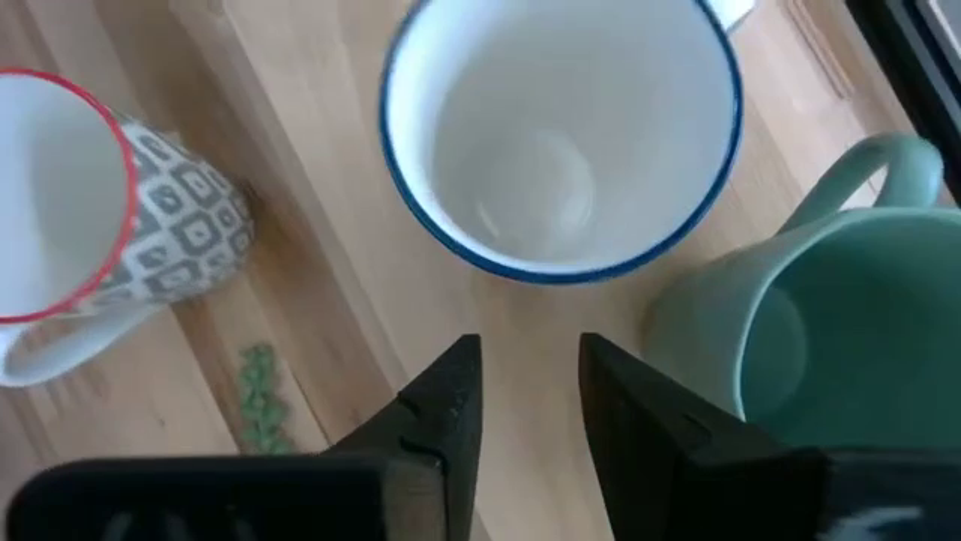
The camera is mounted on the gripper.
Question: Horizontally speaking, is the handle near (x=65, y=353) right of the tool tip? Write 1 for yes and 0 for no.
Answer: 0

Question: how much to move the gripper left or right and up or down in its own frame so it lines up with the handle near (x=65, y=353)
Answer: It's 0.183 m left and 0.043 m down.

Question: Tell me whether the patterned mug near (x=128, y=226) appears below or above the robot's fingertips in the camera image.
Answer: The patterned mug near (x=128, y=226) appears above the robot's fingertips in the camera image.

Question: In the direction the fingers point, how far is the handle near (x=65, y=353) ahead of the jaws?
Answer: 0.075 m along the approach axis.

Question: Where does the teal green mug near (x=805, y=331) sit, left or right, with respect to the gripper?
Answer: I'd say right.

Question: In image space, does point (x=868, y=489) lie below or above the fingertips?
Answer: In the picture, point (x=868, y=489) is below the fingertips.

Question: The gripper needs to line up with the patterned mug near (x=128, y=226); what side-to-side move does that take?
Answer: 0.131 m left, roughly.

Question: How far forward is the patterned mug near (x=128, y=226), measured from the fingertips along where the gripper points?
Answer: 0.060 m or so.

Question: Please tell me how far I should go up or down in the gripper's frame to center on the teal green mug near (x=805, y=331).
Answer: It's 0.040 m down.

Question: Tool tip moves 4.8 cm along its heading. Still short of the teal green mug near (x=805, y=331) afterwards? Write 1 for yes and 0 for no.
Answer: 1

